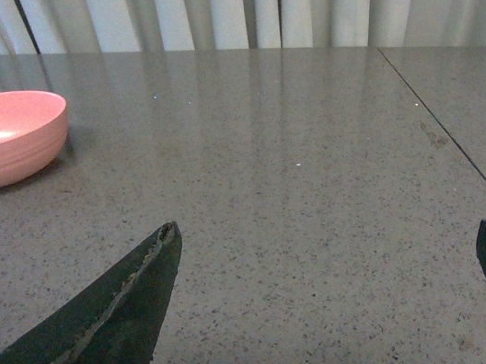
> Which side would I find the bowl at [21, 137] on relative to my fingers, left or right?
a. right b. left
b
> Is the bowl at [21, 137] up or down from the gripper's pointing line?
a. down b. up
a
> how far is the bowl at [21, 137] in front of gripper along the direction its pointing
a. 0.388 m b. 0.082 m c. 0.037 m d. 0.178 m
d
